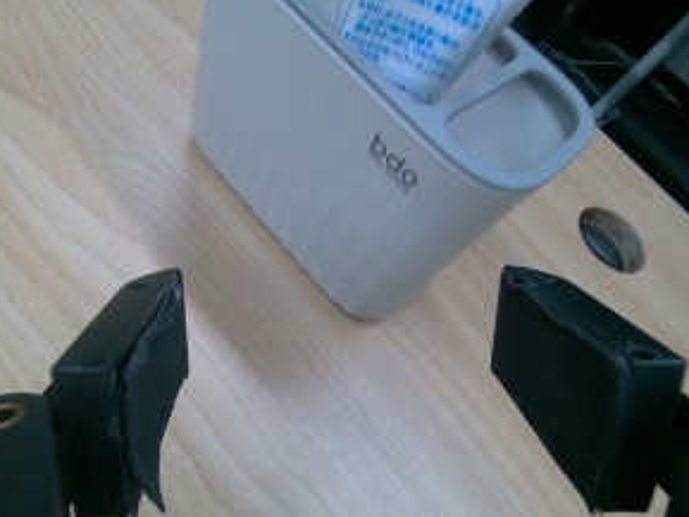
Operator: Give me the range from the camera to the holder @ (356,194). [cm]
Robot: 19.3 cm.
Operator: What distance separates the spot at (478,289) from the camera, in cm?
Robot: 28.3 cm.
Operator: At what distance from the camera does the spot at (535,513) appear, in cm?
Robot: 23.0 cm.
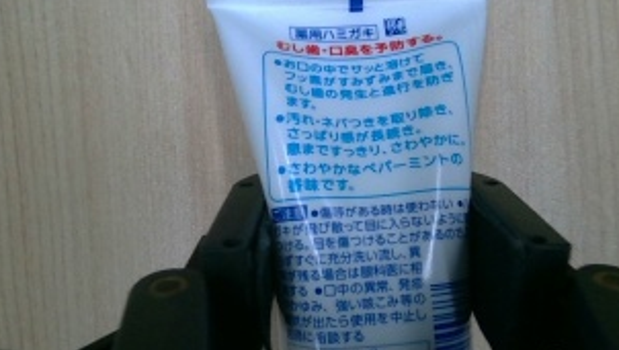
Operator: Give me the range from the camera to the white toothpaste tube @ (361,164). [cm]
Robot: 7.6 cm.
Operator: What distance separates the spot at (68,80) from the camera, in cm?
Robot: 11.1 cm.
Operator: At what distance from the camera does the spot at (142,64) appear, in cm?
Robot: 11.0 cm.
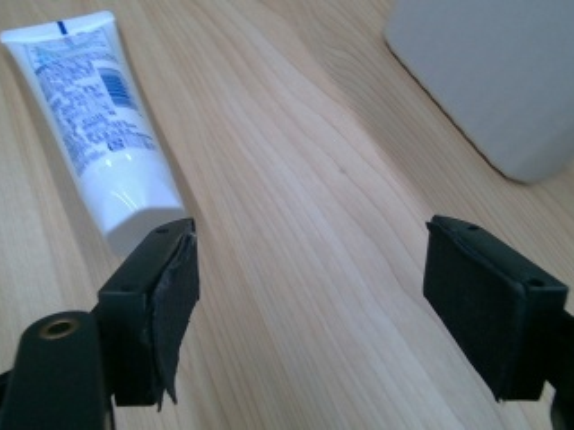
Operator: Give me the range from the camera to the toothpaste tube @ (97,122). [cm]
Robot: 17.8 cm.
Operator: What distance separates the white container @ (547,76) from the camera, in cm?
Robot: 18.0 cm.
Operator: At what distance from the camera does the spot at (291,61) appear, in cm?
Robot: 24.7 cm.
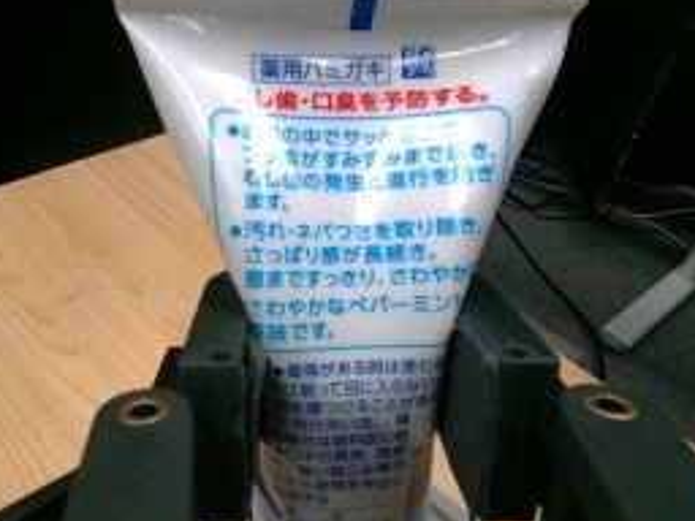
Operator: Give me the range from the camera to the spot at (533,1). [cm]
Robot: 7.6 cm.
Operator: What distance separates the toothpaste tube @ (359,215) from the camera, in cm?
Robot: 7.7 cm.
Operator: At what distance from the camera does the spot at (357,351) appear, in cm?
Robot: 8.1 cm.
